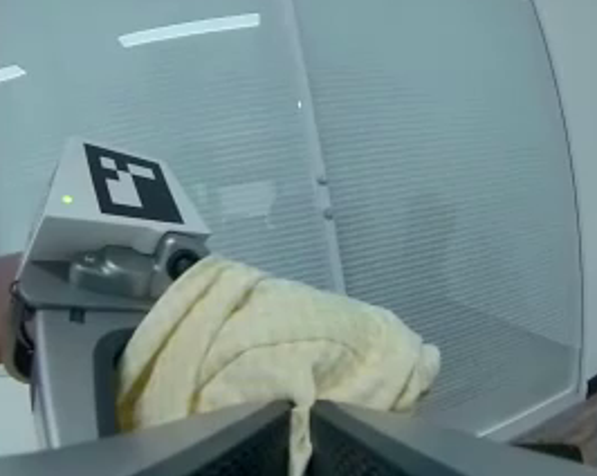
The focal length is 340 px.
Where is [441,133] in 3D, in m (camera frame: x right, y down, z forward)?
(0.493, -0.366, 1.096)

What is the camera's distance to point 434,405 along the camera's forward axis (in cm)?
112.4

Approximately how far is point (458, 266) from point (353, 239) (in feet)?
1.33

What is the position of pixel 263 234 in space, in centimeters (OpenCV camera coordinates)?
(-10.7, -1.0, 103.6)

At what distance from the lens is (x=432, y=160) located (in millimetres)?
1094

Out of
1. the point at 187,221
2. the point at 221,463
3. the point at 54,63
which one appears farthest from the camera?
the point at 54,63

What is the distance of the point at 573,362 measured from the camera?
1218 millimetres

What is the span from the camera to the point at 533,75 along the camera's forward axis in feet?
3.77

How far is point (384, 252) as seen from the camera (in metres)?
1.08

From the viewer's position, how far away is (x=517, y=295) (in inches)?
45.58

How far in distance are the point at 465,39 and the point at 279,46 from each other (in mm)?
712

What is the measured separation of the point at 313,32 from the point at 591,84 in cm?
116.6

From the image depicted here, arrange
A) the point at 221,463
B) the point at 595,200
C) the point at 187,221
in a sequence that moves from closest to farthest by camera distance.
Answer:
the point at 221,463, the point at 187,221, the point at 595,200

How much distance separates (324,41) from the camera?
103.5 cm

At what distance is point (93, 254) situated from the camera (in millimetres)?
148

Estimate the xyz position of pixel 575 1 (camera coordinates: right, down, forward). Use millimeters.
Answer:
(1182, -1036, 1029)

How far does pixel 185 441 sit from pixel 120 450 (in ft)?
0.05

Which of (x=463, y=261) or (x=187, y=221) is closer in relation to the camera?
(x=187, y=221)

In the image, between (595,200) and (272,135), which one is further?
(595,200)

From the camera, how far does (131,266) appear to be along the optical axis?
6.08 inches

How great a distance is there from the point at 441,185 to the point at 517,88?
56.0cm

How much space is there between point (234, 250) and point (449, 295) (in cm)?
75.1
